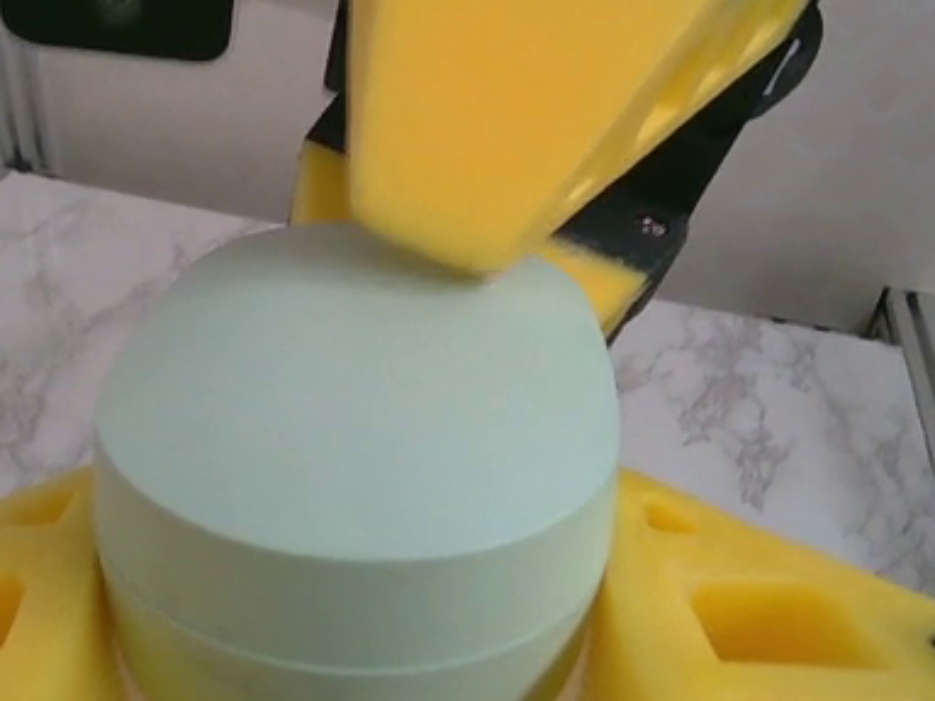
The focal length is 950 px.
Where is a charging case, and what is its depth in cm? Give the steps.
Location: (359, 441)
Edge pixels: (96, 492), (608, 532)
Size in pixels = sqrt((608 - 96)^2 + (532 - 492)^2) = 514 px
Real size ≈ 3.6 cm
Depth = focal length * real size / size in pixels = 950 * 3.6 / 514 = 6.7 cm
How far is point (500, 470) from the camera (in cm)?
6.4
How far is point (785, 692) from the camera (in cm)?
5.4
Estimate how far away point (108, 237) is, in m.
0.737
